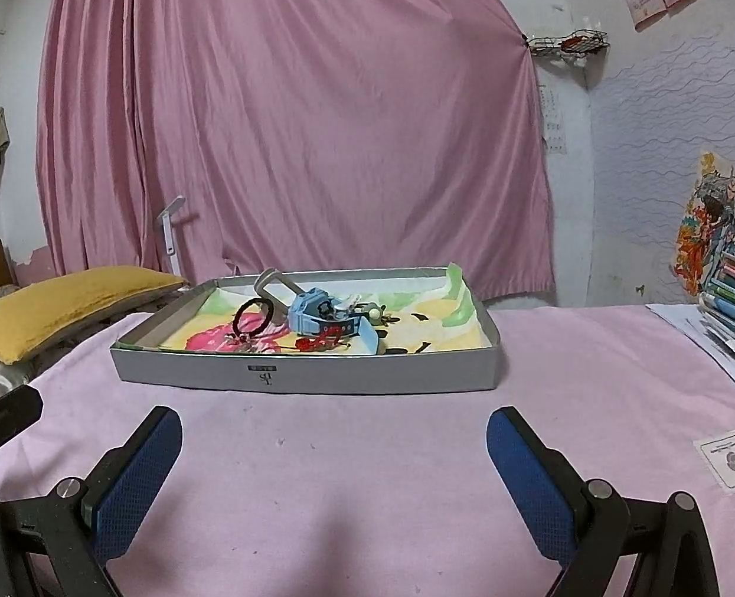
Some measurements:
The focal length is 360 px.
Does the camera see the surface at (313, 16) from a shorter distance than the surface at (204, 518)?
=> no
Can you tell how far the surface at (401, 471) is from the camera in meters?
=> 0.195 m
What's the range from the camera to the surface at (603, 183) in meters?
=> 1.103 m
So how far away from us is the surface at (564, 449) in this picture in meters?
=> 0.194 m
